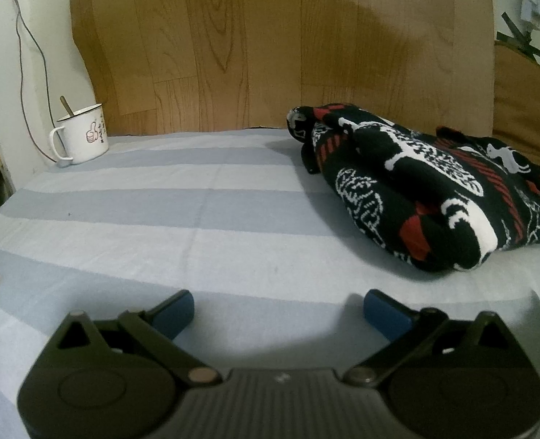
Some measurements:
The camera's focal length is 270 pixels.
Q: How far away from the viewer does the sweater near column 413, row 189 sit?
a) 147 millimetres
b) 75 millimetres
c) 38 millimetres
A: a
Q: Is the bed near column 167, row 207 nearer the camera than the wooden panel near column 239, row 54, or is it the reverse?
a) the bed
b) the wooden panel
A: a
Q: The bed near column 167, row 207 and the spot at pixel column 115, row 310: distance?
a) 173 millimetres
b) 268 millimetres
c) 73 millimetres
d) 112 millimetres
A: d
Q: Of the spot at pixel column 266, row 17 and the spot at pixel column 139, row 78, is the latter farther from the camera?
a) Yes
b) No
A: a
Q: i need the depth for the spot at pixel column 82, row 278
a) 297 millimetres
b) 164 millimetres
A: b
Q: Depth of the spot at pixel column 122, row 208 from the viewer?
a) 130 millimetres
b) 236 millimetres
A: b
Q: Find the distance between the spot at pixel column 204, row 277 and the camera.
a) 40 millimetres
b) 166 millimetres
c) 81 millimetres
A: b
